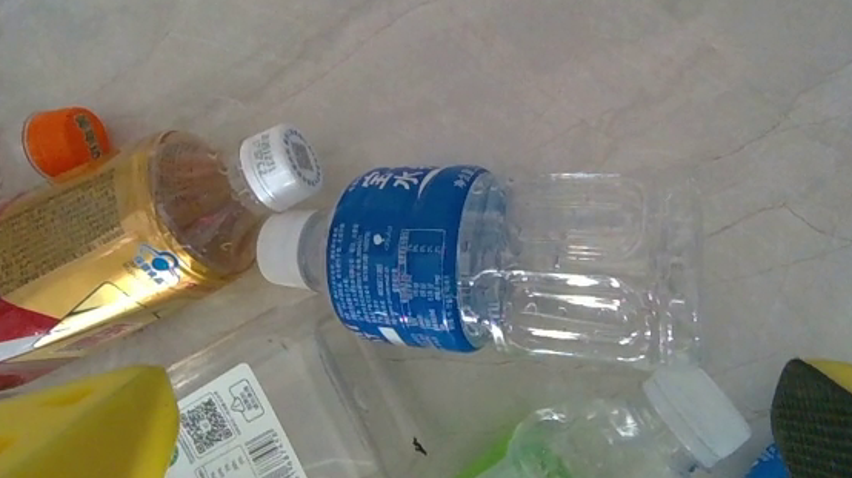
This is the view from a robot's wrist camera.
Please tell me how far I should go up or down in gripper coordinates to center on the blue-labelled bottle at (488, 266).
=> down 3.7 centimetres
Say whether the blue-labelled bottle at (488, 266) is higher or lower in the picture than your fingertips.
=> higher
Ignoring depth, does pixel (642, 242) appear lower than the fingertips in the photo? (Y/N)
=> N
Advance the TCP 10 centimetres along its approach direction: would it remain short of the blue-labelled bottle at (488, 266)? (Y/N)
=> N
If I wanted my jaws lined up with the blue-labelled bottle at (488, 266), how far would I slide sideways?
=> right 0.5 centimetres
